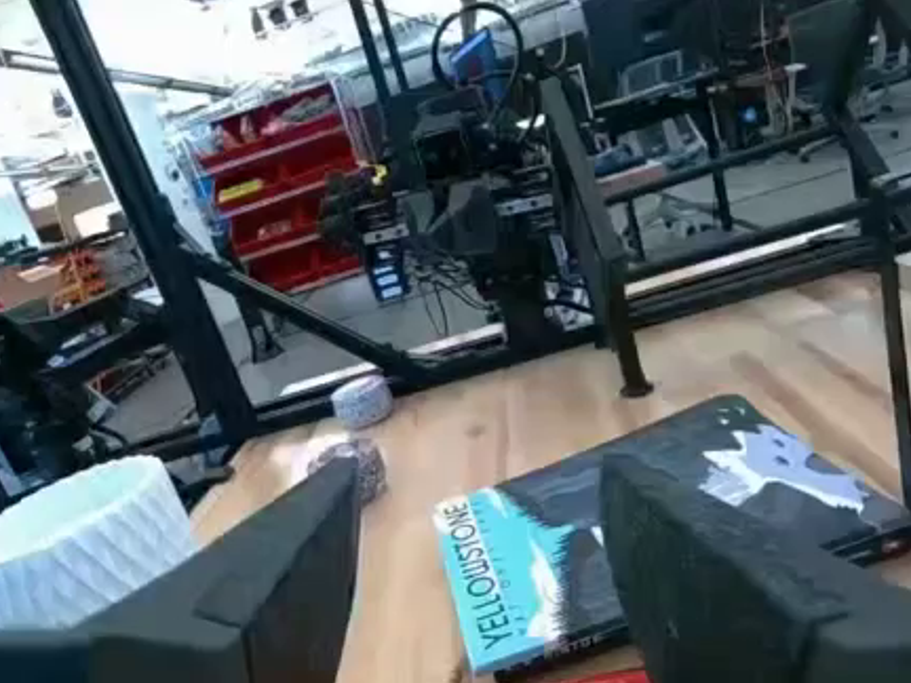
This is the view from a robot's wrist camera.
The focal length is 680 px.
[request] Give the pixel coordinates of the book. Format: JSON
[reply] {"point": [570, 534]}
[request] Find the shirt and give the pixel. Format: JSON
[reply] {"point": null}
